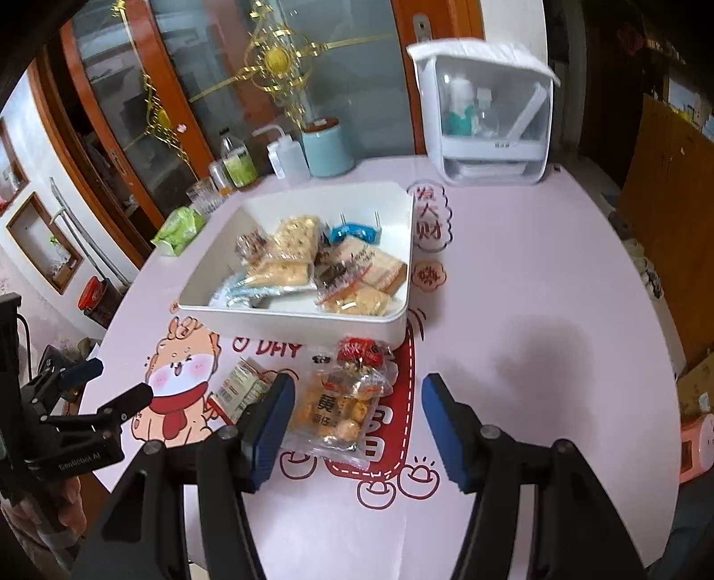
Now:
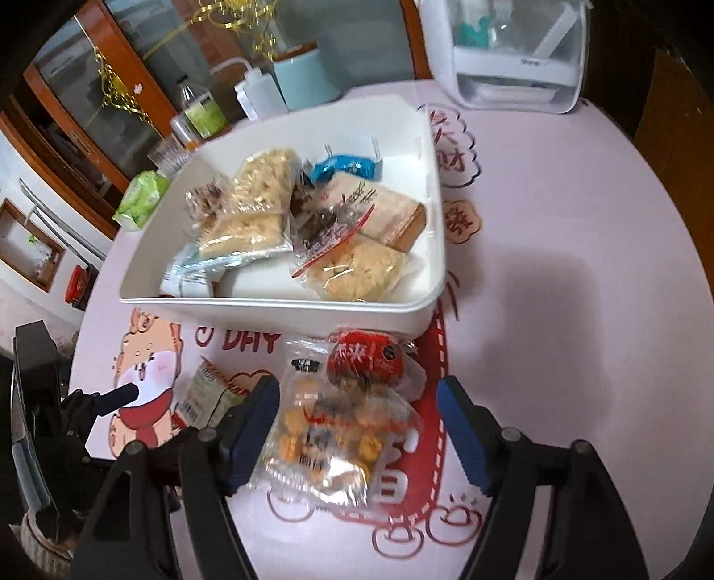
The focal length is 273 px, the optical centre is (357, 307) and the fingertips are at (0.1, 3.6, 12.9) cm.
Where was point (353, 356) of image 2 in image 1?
[353, 349]
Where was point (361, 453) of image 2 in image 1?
[354, 414]
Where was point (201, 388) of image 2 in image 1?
[238, 378]
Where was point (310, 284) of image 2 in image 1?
[327, 312]
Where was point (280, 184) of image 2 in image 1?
[310, 243]
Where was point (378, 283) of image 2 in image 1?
[371, 313]
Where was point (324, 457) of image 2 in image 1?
[329, 416]
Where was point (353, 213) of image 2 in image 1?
[358, 267]
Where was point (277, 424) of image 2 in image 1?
[296, 407]
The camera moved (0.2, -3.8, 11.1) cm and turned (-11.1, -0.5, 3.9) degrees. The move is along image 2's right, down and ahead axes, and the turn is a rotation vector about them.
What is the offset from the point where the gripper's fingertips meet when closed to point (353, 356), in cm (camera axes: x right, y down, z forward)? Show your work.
In image 1: (353, 349)
Lens distortion: small
Without the rotation = (353, 349) rotated by (11.1, 0.5, -3.9) degrees = (356, 296)
Disparity in y = 296 - 356 = -60 px
Pixels from centre = 296 - 307 = -11 px
Depth = (focal length * move down - pixels from centre * move ahead) / disparity = (273 * (-3.8) - (-11) * 11.1) / (-60) = (-1037.4 - (-122.1)) / (-60) = -915.3 / (-60) = 15.3 cm
Right of the camera = (x - centre x) * depth / focal length = (353 - 357) * 15.3 / 273 = -0.2 cm
Down from the camera = (y - centre y) * depth / focal length = (356 - 307) * 15.3 / 273 = 2.7 cm
From the fingertips = (right, down, depth) - fingertips = (-0.2, 2.7, 15.3) - (0.1, 3.6, 12.9) = (-0.3, -0.9, 2.4) cm
Between the fingers? no
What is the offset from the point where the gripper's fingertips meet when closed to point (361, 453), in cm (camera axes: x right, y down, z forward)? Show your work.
In image 1: (354, 414)
Lens distortion: too large to triangulate
Depth: about 15.1 cm
Right of the camera: about 0.2 cm
Down from the camera: about 9.0 cm
From the fingertips = (right, down, depth) - fingertips = (0.2, 9.0, 15.1) - (0.1, 3.6, 12.9) = (0.1, 5.4, 2.2) cm
Between the fingers? no
